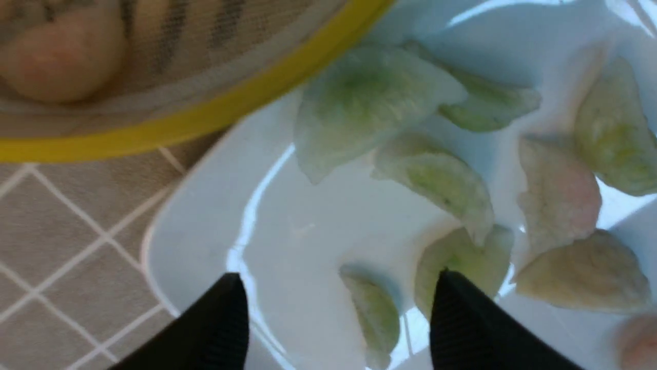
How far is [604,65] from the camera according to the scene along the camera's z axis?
6.88 inches

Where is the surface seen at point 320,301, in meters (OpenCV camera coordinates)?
(-0.005, 0.051, 0.210)

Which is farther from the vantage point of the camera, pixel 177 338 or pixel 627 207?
pixel 627 207

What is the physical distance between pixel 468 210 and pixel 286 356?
0.344 ft

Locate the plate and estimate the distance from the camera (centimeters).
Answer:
(205,237), 18.5 centimeters

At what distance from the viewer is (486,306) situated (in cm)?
9.5

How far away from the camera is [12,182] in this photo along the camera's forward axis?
0.19 meters

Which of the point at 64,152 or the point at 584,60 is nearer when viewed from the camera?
the point at 64,152

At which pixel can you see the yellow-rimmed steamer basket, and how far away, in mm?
(215, 113), 107 mm

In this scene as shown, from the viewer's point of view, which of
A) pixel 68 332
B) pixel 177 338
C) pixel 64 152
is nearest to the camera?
pixel 177 338

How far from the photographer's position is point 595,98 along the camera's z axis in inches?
6.98

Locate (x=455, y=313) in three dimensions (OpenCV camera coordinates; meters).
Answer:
(0.026, 0.026, 0.098)

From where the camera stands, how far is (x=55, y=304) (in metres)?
0.21

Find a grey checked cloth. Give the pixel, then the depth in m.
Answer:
[62, 237], 0.198 m

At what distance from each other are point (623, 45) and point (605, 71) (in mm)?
11

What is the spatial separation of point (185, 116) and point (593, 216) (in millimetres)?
173

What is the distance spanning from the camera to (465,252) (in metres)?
0.19

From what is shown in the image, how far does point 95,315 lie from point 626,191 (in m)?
0.24

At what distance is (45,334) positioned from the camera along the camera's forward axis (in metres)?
0.22

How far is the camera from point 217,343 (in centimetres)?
9.0
